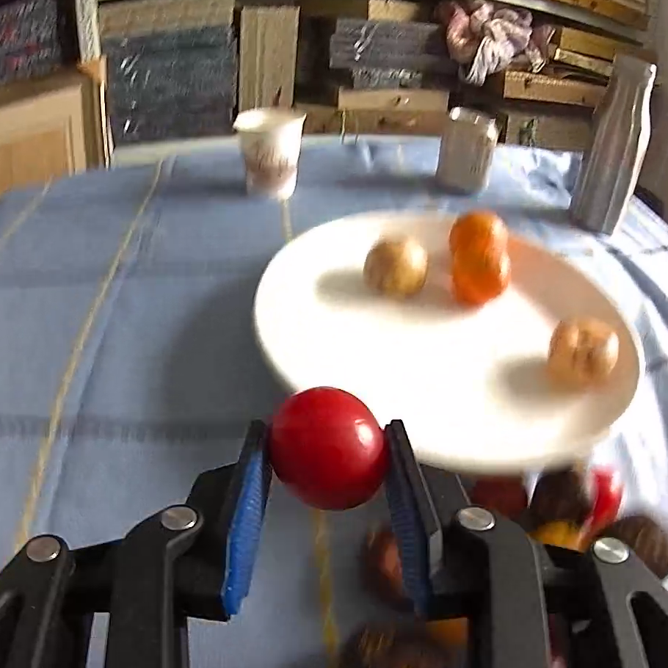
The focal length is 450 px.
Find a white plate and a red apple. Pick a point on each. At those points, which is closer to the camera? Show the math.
White plate: at (332, 310), depth ~ 31.5 cm
Red apple: at (329, 447), depth ~ 10.4 cm
Comparison: 10.4 < 31.5
Closer to the camera: red apple
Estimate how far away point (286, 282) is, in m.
0.306
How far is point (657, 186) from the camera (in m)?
1.350
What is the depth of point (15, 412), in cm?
24.2
